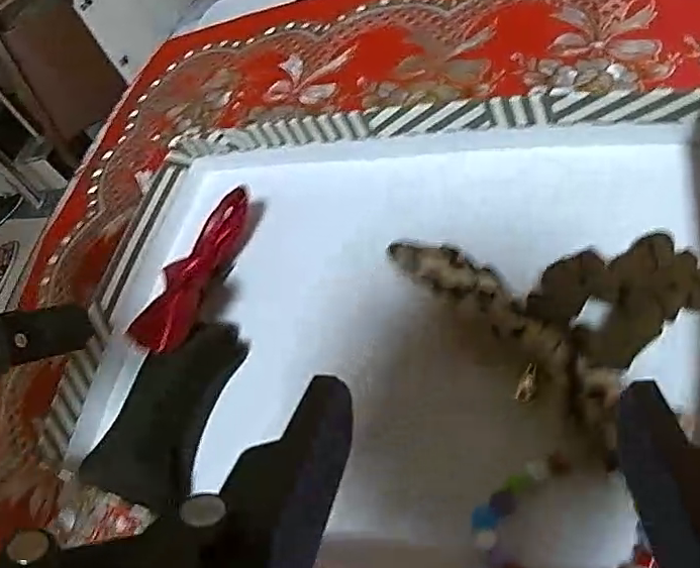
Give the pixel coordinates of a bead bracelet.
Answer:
(557, 553)

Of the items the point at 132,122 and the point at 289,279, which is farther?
the point at 132,122

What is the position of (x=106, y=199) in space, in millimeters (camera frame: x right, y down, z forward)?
(-202, -64, 478)

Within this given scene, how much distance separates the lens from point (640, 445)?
0.097m

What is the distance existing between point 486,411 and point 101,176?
0.399 meters

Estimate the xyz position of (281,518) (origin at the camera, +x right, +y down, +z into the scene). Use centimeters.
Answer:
(-1.1, 3.3, 8.3)

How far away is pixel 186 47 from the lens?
56.6 cm

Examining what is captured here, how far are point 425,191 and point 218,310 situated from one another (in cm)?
13.4

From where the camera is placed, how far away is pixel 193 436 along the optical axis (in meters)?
0.300

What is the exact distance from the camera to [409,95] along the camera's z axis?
0.377 metres

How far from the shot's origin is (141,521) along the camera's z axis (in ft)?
0.985

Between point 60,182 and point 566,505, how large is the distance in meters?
2.361

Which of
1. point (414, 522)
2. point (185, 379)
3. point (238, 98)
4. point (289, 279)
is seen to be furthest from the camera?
point (238, 98)

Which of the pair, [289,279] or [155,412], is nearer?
[155,412]

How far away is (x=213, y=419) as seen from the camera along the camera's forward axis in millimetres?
310

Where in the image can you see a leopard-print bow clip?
[577,321]

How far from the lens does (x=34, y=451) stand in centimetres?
36.7

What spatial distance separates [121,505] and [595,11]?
1.352 ft

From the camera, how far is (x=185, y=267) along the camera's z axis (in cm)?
32.9
